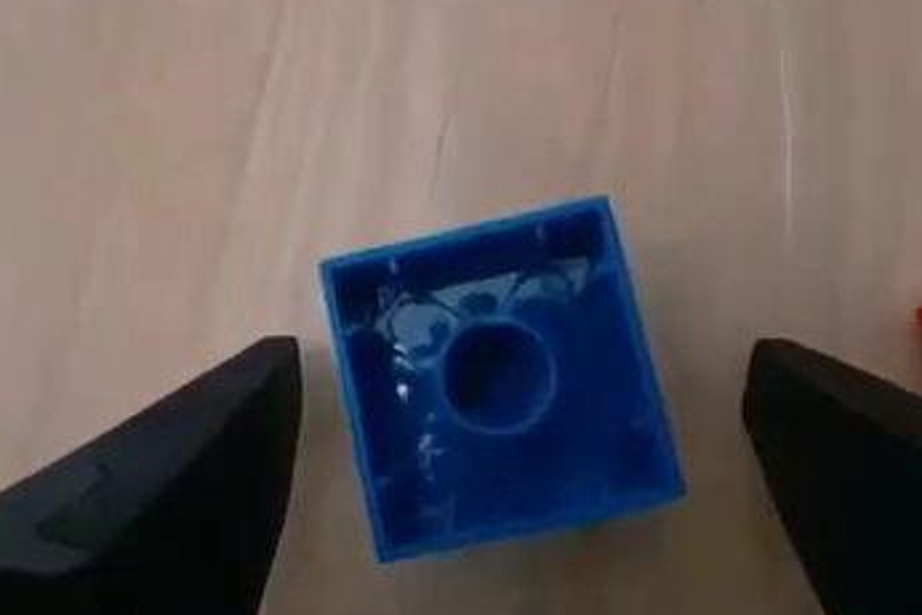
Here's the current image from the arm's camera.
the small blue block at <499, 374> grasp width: 3.3 cm
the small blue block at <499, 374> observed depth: 9.4 cm
